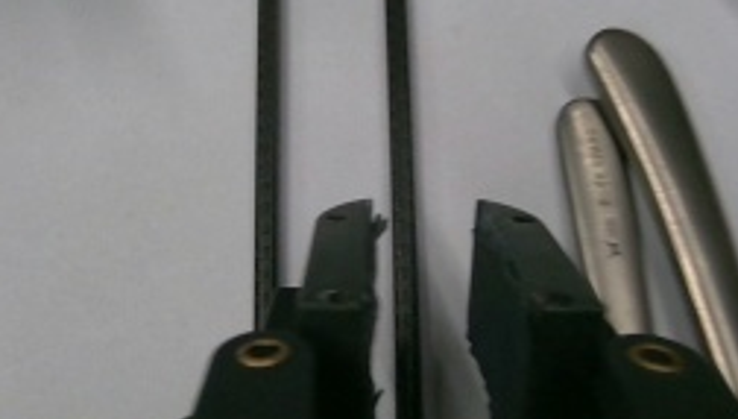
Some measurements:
How much distance separates the camera from point x=487, y=376?
Roughly 88 mm from the viewpoint.
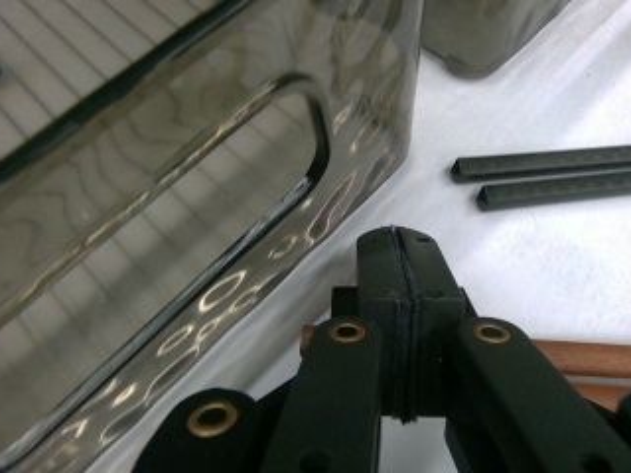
How much distance separates the camera from point x=624, y=119?
Roughly 119 mm from the viewpoint.
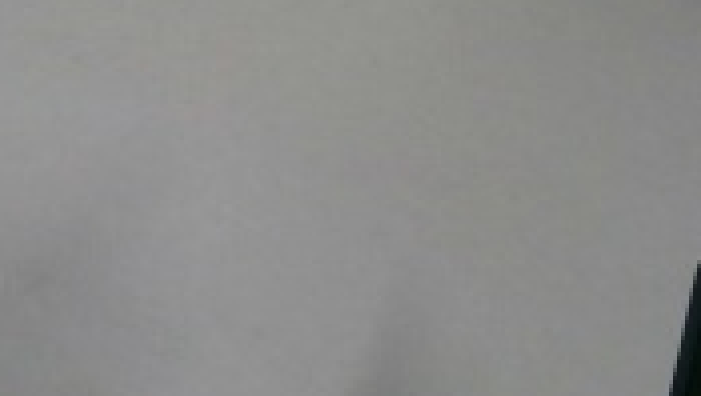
How much distance separates the camera from point x=394, y=322?
Roughly 159 mm from the viewpoint.
